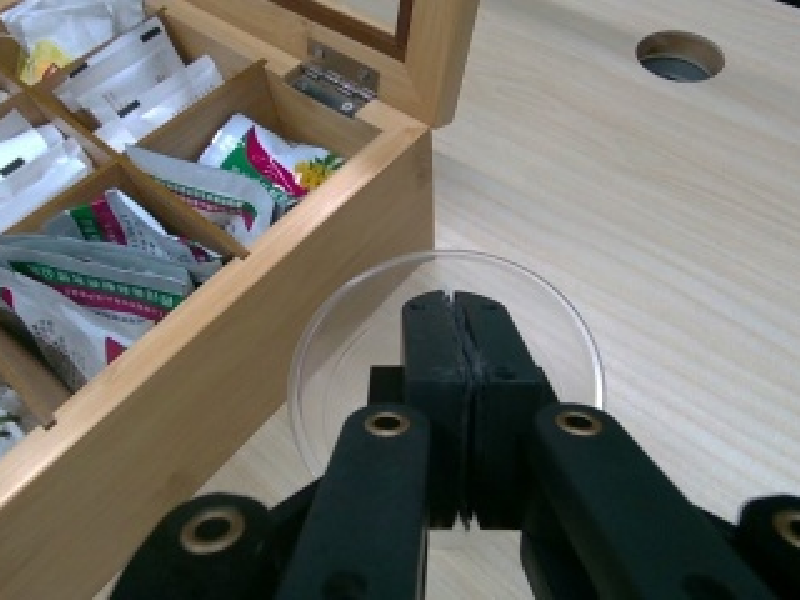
Q: If a divider is placed between the lid and the yellow tag located at column 46, row 58, on which side of it in the image does the yellow tag located at column 46, row 58 end up, left or right?
1: left 2: right
A: 1: left
Q: A curtain drawn sideways across the camera's view hides the yellow tag located at column 46, row 58 sooner than the metal hinge. Was it drawn from the right or left?
1: left 2: right
A: 1: left
